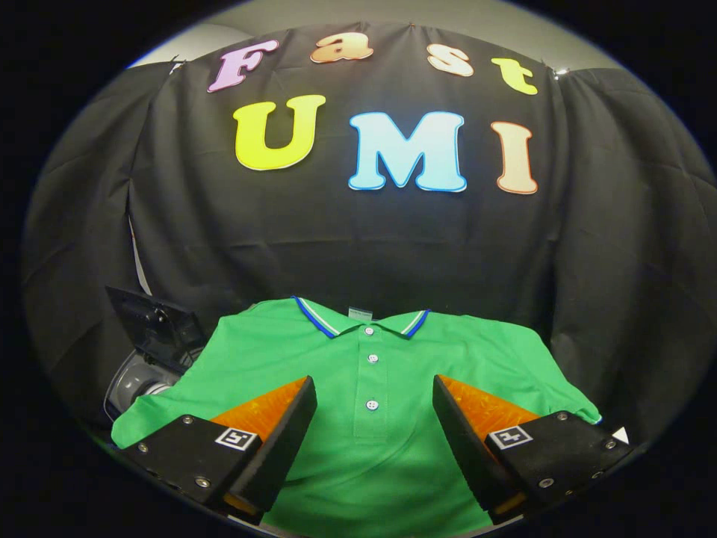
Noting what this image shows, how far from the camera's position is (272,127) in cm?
64.4

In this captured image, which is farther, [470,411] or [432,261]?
[432,261]

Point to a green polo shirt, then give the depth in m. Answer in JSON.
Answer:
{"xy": [269, 352], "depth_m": 0.217}

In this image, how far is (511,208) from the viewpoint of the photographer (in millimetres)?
635

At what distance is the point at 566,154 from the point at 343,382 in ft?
3.115

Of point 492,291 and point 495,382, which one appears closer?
point 495,382

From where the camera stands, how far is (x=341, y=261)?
783 millimetres

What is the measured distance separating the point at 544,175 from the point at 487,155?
0.716 feet

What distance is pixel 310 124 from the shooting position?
0.643 meters

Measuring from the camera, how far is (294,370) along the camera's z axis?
196mm

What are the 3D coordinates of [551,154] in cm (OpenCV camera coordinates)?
(62.3, -45.5, 53.1)

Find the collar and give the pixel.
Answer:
(361, 317)

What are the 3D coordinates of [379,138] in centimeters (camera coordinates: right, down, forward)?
(5.2, -45.2, 64.0)

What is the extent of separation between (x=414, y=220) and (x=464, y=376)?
601 millimetres

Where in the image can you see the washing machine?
(138, 377)

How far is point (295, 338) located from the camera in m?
0.242

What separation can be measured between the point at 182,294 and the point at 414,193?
0.952 meters

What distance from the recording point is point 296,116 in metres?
0.631

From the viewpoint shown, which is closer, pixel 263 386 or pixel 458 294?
pixel 263 386

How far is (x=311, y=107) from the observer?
619mm
